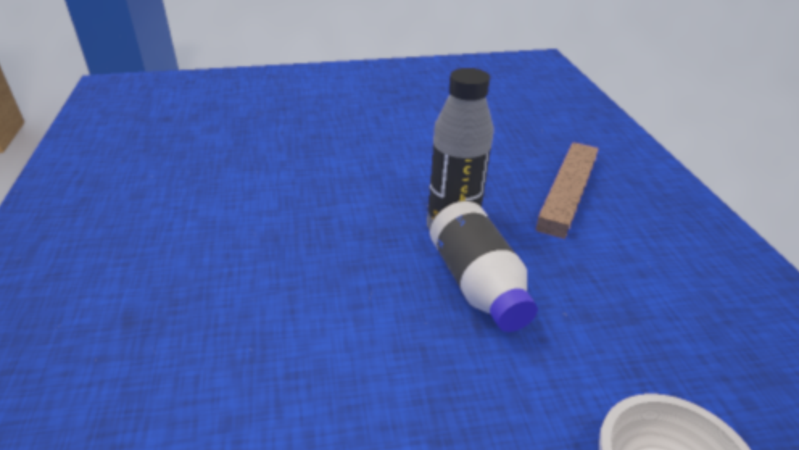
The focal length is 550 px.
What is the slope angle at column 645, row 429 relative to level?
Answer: About 43 deg.
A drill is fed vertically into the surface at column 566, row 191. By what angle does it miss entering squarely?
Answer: About 0 deg.
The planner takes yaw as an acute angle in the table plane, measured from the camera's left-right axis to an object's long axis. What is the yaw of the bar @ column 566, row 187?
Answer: About 65 deg.
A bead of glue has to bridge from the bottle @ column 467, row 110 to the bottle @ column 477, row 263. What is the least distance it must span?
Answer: About 0.3 in.
